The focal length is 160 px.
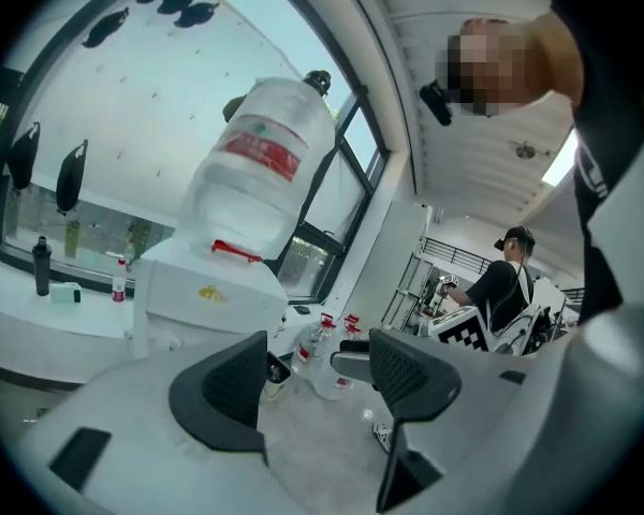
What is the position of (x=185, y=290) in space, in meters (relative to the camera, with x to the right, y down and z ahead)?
(-0.233, 0.057, 0.225)

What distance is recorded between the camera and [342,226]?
1711 millimetres

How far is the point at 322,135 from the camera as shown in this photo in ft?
1.138

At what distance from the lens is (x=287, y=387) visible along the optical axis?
3.046 ft

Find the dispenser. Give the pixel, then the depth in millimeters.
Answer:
(203,295), 243 millimeters

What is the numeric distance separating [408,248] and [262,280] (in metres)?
1.586

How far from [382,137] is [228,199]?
2.175m

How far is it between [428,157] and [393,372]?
2845mm

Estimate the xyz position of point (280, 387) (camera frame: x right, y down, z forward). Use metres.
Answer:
(-0.232, 0.745, 0.762)

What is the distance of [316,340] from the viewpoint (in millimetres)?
1108

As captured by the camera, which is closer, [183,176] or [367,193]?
[183,176]

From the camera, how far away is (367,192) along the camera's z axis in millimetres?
1809

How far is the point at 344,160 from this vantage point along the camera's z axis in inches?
52.91

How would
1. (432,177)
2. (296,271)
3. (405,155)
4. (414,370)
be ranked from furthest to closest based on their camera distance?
(432,177) → (405,155) → (296,271) → (414,370)

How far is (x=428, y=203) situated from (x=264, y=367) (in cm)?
338.1

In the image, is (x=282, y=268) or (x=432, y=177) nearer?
(x=282, y=268)

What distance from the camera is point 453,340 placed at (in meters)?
0.134

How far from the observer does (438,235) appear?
6.719m
